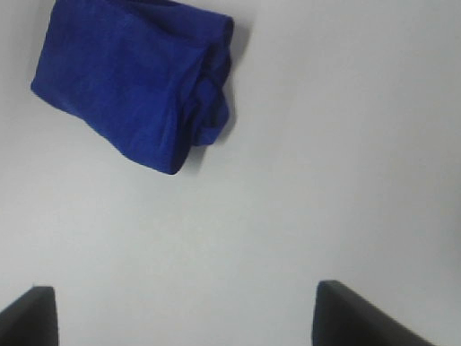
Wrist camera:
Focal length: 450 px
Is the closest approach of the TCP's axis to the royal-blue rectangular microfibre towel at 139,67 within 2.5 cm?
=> no
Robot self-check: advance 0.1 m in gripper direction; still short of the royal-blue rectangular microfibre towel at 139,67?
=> yes
